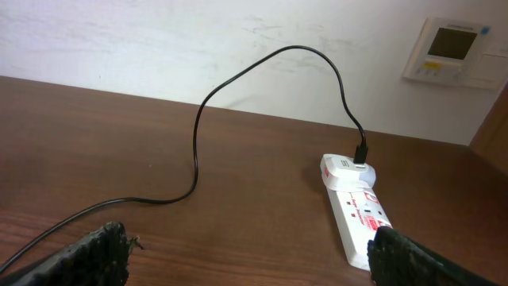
Would moving the gripper 0.48 meters in its pointing direction leave it still before the white adapter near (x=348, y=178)? (yes/no) no
what sideways move puts the gripper in line with the white adapter? 0.132 meters to the right
